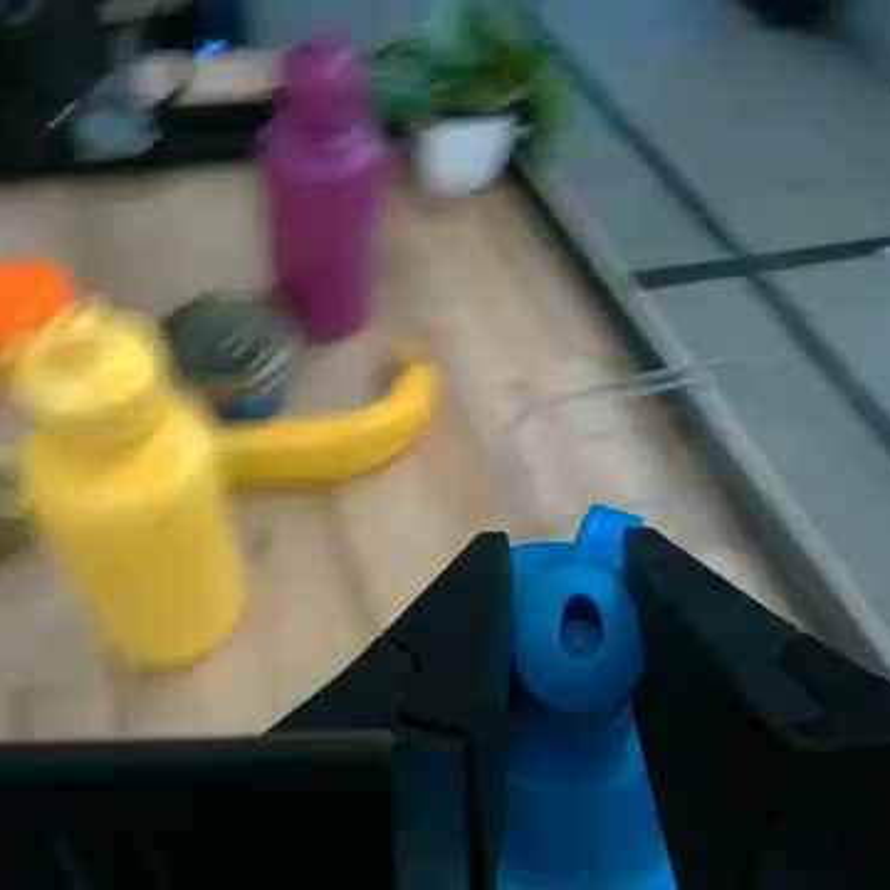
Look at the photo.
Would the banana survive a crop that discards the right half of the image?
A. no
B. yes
B.

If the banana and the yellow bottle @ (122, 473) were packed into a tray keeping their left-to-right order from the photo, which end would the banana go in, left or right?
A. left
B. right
B.

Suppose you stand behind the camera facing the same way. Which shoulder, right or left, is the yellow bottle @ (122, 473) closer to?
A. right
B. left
B.

